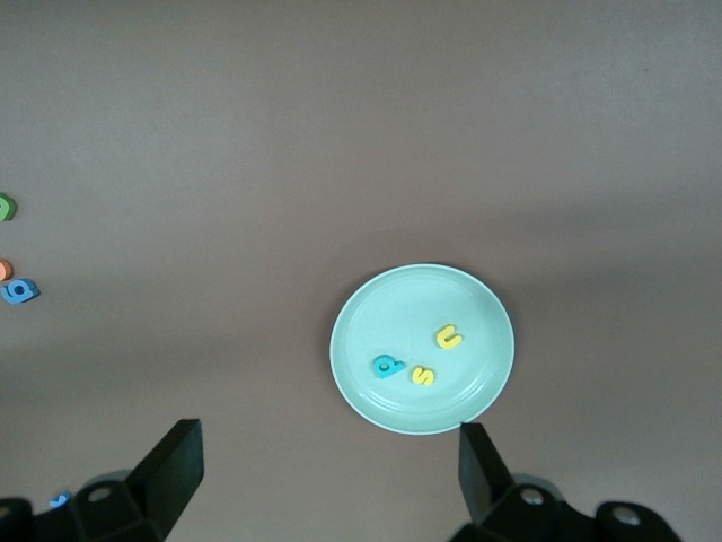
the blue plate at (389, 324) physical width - 197 mm
